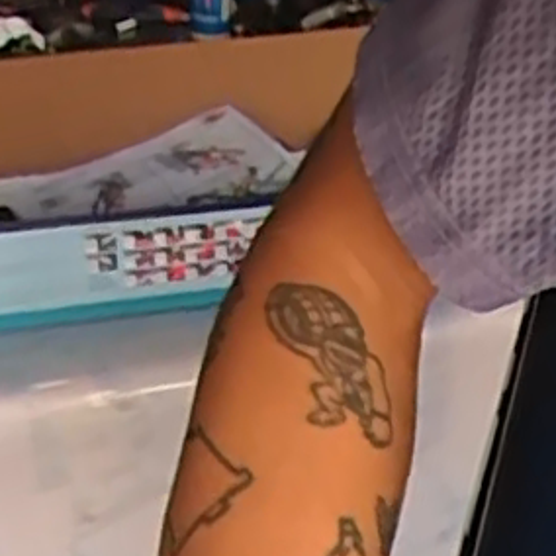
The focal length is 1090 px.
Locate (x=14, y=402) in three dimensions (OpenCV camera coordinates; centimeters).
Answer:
(-25.3, 11.9, 109.0)

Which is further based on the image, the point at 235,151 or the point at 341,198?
the point at 235,151

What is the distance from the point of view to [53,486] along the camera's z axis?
114.6cm

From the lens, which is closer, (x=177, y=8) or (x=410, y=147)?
(x=410, y=147)

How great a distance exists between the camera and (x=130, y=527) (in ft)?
3.996

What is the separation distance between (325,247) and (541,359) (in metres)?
0.079

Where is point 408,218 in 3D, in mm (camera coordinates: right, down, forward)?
(39, -18, 330)

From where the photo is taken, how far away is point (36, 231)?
106.6 cm

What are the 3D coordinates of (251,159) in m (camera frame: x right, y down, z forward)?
(-0.031, -0.140, 1.288)

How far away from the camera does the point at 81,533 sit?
1.190m

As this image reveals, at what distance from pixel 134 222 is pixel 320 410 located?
787 millimetres

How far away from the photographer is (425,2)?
32.3 centimetres

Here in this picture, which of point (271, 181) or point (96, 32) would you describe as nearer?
point (271, 181)

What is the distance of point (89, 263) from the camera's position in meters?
1.115

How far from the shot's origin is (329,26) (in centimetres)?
143.1

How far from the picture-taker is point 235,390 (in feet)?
1.128

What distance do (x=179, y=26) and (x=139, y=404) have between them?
533 millimetres

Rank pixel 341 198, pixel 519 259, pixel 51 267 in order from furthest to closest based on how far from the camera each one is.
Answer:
pixel 51 267 > pixel 341 198 > pixel 519 259

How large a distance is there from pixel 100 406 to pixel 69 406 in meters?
0.032

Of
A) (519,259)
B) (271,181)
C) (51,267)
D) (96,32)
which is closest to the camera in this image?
(519,259)

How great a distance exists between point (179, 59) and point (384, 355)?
100.7 cm

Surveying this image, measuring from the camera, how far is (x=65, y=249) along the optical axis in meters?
1.095

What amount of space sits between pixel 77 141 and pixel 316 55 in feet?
1.060
